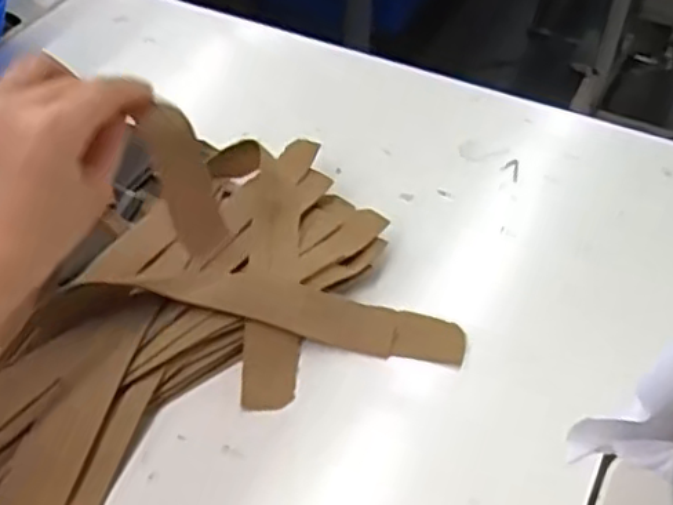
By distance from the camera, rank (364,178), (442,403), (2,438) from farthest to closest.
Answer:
(364,178), (442,403), (2,438)

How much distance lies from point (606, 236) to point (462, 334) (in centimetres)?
11.6

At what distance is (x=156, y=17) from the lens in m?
0.704

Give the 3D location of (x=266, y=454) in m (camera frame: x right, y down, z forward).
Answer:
(-0.034, 0.098, 0.408)

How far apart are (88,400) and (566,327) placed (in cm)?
25.0

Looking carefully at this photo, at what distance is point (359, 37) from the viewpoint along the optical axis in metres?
1.515

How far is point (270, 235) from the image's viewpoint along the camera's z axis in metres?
0.482

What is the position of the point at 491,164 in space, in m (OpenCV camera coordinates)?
(0.102, -0.058, 0.556)

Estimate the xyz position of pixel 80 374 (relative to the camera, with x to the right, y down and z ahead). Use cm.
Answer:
(-12.6, 6.0, 41.2)

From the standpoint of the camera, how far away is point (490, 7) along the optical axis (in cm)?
218.2

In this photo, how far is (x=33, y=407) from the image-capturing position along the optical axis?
397 mm

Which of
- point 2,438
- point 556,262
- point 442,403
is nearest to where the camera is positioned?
point 2,438

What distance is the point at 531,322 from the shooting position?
459 millimetres

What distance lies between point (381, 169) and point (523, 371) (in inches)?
7.04

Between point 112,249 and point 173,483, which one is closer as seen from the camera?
point 173,483

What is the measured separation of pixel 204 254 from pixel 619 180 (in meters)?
0.265

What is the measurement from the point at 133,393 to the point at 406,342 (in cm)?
14.4

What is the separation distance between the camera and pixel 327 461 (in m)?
0.404

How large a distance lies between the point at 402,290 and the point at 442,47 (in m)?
1.850

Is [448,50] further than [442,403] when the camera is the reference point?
Yes

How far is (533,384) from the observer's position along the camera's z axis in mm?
432

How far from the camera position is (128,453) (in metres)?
0.402

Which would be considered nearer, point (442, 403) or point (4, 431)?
point (4, 431)
